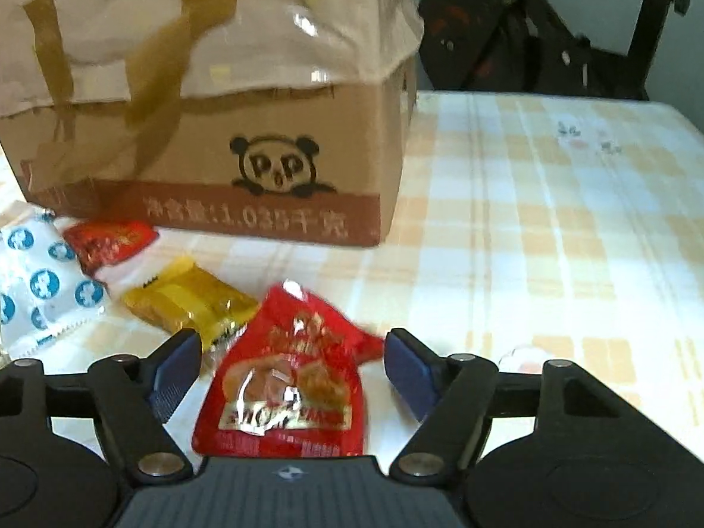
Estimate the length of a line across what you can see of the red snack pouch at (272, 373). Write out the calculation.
Physical size ≈ 4.3 cm
Endpoints: (221, 363), (362, 391)
Size in pixels = √((362 − 221)² + (391 − 363)²) = 144 px
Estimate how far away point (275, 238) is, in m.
0.25
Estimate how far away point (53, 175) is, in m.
0.28
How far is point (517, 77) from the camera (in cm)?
109.3
